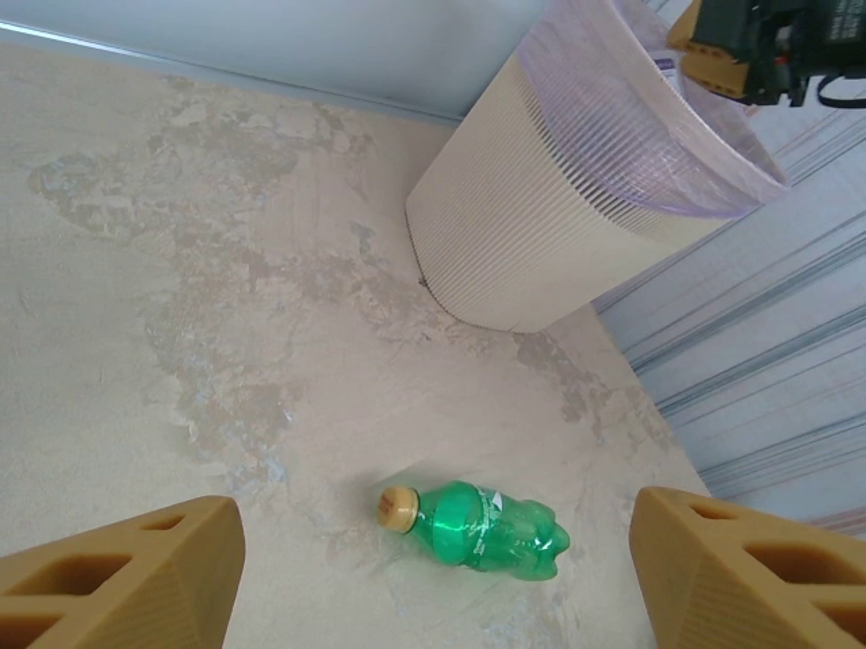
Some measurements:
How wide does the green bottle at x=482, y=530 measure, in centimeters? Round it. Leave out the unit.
5
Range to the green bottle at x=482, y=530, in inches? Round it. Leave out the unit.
15
